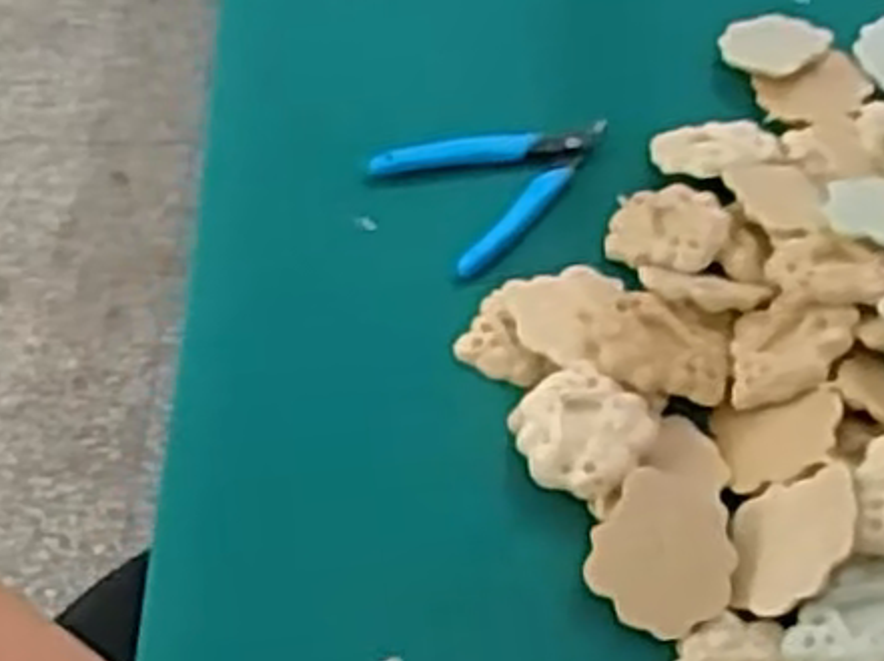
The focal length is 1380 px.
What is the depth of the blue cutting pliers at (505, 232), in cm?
71.5
